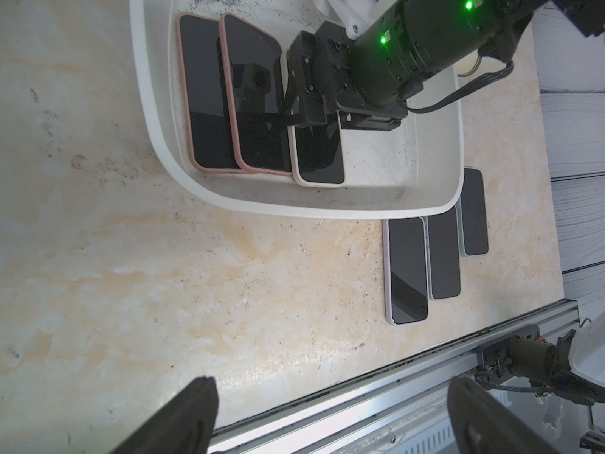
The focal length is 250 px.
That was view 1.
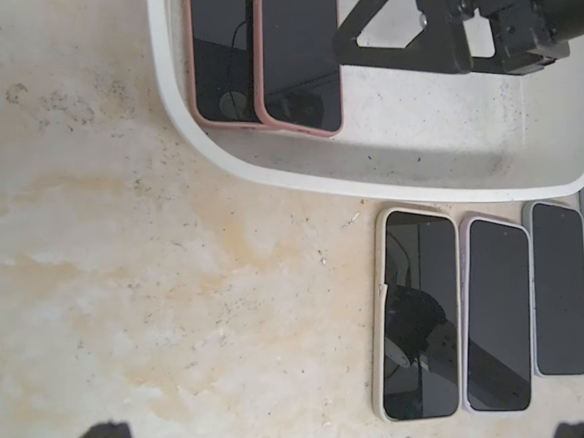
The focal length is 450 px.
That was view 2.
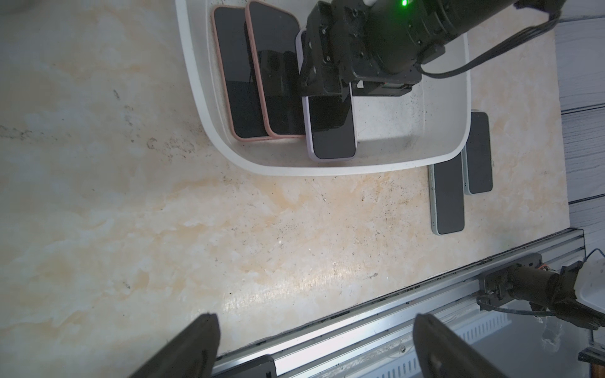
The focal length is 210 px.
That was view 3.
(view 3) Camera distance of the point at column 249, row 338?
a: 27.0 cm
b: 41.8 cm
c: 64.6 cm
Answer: a: 27.0 cm
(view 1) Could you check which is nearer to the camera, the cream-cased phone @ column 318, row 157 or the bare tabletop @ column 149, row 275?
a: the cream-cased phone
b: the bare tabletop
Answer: b: the bare tabletop
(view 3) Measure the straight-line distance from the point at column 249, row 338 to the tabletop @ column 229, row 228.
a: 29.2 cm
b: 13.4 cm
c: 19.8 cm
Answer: b: 13.4 cm
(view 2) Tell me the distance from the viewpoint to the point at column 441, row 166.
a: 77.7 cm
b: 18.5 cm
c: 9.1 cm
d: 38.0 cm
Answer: d: 38.0 cm
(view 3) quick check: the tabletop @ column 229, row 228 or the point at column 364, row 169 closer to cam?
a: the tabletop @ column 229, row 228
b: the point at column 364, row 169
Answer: b: the point at column 364, row 169
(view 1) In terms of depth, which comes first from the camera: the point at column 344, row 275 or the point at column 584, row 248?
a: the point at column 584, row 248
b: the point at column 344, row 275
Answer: b: the point at column 344, row 275
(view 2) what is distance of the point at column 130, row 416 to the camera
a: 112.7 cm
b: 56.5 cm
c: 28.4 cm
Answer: c: 28.4 cm
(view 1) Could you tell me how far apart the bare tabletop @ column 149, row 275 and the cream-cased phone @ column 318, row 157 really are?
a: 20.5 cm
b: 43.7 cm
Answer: a: 20.5 cm
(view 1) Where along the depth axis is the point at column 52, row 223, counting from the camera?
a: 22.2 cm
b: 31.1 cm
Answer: a: 22.2 cm
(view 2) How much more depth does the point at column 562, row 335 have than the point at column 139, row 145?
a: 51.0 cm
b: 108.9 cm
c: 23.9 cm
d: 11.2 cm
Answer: d: 11.2 cm
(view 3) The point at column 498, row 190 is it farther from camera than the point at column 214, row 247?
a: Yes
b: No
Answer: a: Yes
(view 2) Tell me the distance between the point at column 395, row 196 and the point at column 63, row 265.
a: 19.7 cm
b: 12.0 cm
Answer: a: 19.7 cm
